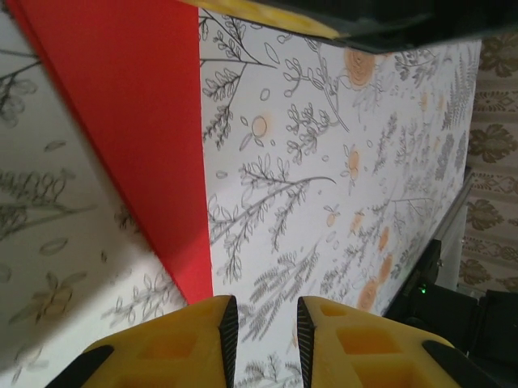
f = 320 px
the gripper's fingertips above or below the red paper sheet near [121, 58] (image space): below
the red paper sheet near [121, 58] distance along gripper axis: 3 cm
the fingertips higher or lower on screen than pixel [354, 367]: higher
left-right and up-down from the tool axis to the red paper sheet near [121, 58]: 4 cm to the left, 7 cm up
